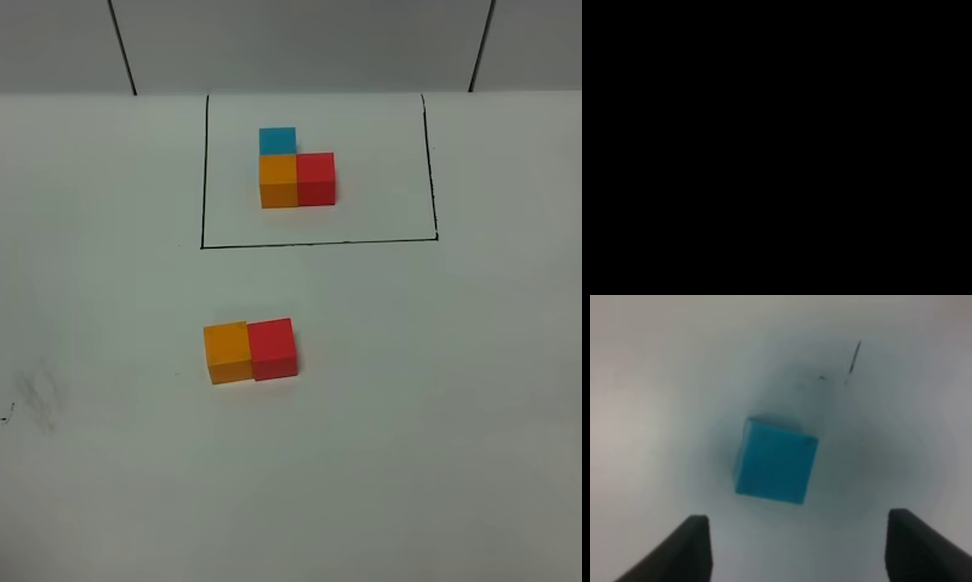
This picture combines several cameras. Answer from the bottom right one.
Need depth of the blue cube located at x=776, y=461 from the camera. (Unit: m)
0.195
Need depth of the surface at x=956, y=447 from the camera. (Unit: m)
0.261
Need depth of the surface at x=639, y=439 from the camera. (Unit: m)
0.222
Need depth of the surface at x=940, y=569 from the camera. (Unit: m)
0.083
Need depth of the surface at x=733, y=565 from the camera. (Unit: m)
0.239
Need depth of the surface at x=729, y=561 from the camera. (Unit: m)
0.238
